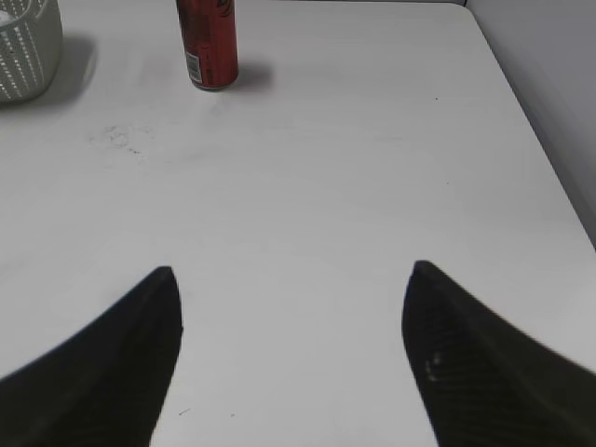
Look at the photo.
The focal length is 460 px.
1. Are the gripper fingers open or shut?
The gripper fingers are open.
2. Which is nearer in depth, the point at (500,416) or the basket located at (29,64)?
The point at (500,416).
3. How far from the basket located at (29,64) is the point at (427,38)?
About 17.9 inches.
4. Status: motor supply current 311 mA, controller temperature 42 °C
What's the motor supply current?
311 mA
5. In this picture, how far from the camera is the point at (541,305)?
About 14.1 inches.
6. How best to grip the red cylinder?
Gently around its sides
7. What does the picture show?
Two dark gripper fingers reach over a mostly bare white table, with a red can-like cylinder and part of a pale basket at the far edge.
